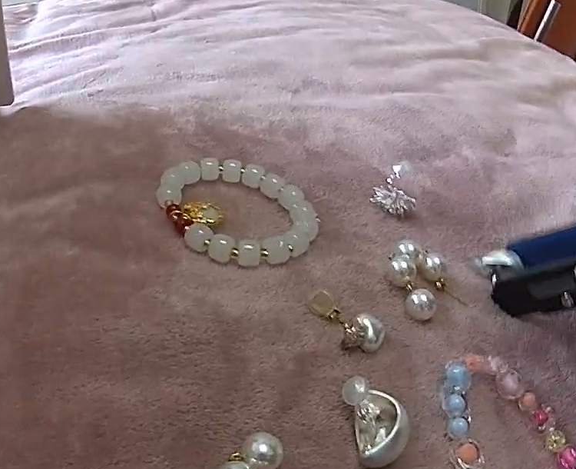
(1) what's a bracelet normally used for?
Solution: It's worn around the wrist as decoration.
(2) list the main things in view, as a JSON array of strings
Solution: ["white beaded bracelet", "multicolored beaded bracelet", "silver spiky earring", "pearl cluster piece", "gold and pearl earring", "silver and pearl piece", "pearl piece at bottom edge", "blue and black gripper-like object", "pink fuzzy blanket"]
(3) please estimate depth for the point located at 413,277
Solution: Approximately 176 mm
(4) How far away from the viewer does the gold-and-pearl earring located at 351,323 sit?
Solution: Approximately 160 mm
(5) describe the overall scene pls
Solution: Several pieces of jewelry are spread out on a soft pink blanket, including beaded bracelets and pearl pieces. A dark blue and black object reaches in from the right edge.
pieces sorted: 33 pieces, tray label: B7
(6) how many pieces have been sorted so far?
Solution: 33 pieces
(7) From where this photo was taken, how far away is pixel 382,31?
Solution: Approximately 472 mm
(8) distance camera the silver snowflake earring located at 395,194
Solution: Approximately 222 mm
